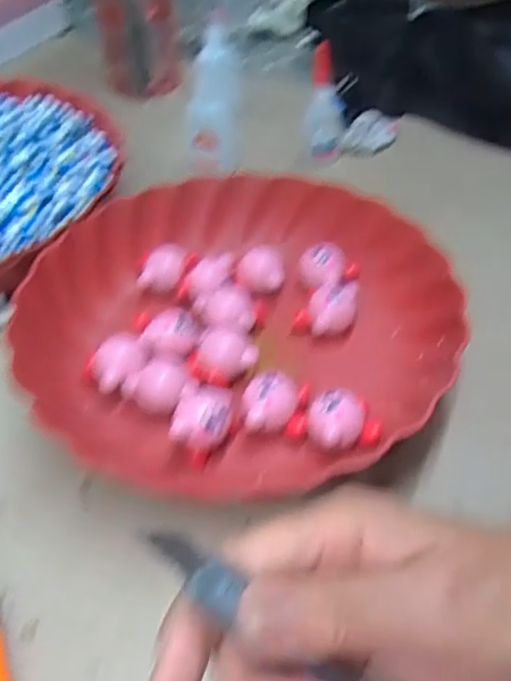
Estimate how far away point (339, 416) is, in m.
0.326
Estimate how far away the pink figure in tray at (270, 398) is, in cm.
34.6
